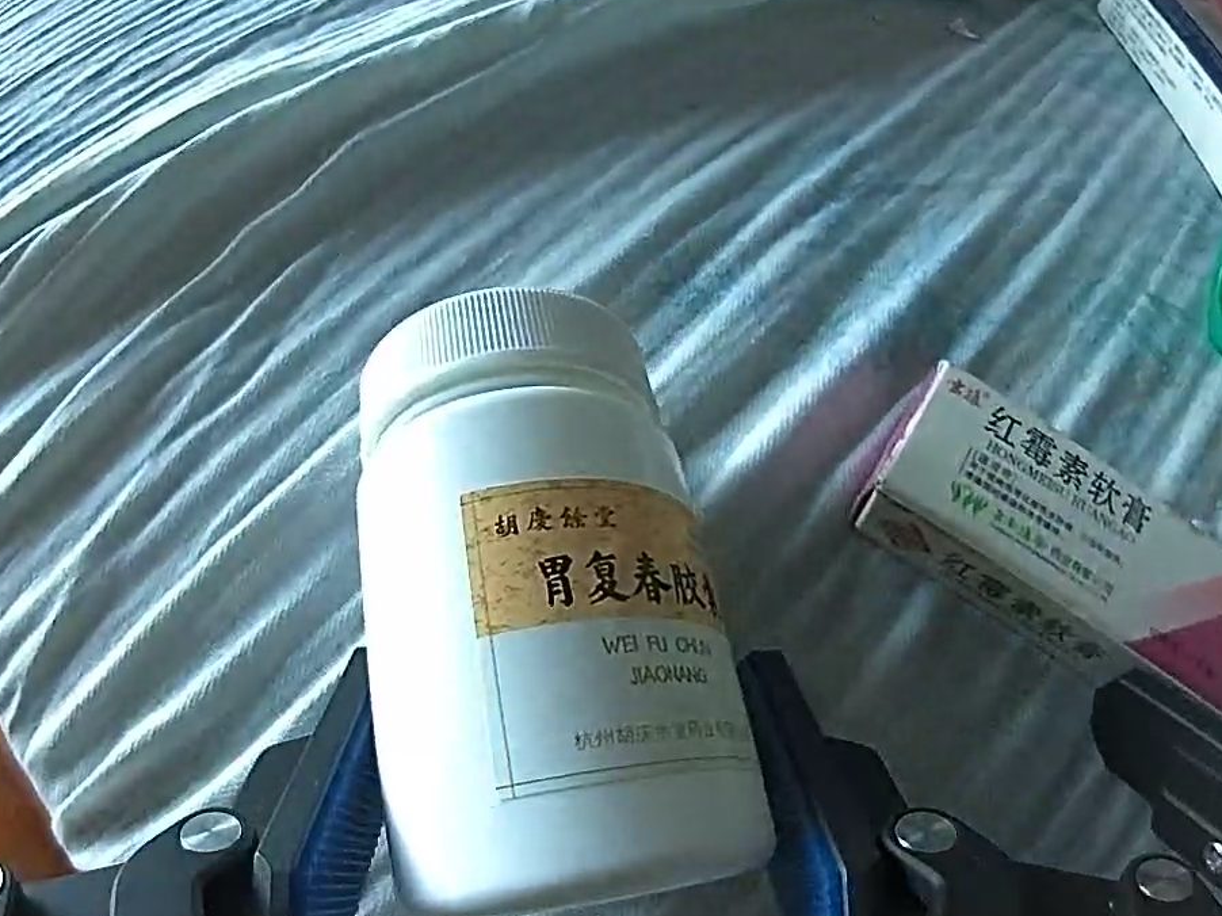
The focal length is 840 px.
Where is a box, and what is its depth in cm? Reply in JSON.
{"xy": [981, 496], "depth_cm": 12.2}
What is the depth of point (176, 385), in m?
0.159
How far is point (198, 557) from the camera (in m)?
0.141
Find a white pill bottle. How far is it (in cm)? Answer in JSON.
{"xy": [553, 679], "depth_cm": 8.4}
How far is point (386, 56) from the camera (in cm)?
18.2
